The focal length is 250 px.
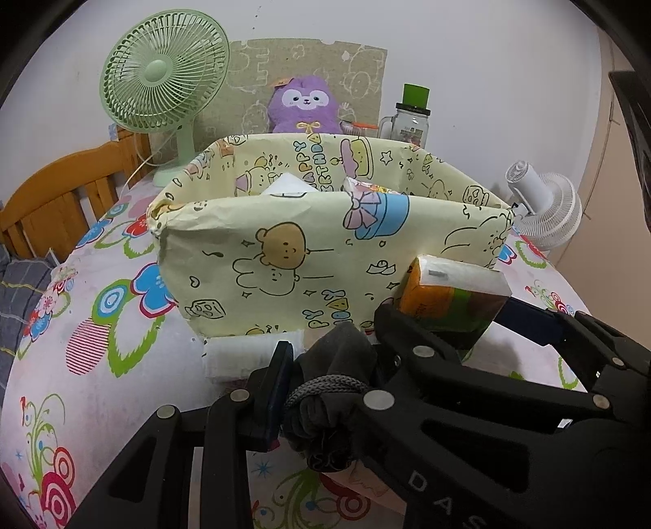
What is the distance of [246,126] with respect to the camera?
47.0 cm

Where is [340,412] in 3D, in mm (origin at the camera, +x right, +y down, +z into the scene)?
(4, 44, 78)

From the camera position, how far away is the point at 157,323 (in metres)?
0.158

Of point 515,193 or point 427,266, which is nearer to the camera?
point 427,266

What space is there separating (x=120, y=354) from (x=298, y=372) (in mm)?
146

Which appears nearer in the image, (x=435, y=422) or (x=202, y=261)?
(x=435, y=422)

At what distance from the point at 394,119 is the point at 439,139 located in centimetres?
23.4

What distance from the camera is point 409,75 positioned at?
0.427 meters

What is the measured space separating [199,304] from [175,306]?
76 millimetres

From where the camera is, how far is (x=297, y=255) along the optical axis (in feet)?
0.341

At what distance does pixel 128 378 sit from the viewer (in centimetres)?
12.2

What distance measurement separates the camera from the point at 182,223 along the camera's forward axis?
8.2cm

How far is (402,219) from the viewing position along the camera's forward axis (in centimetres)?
10.2

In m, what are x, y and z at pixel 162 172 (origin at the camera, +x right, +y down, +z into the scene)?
(-0.318, -0.215, 0.368)

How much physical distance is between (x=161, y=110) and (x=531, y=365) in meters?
0.536

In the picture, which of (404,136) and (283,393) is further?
(404,136)

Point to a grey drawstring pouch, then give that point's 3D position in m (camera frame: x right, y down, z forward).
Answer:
(326, 427), at (-0.001, 0.051, 0.078)

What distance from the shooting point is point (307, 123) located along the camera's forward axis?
387 mm
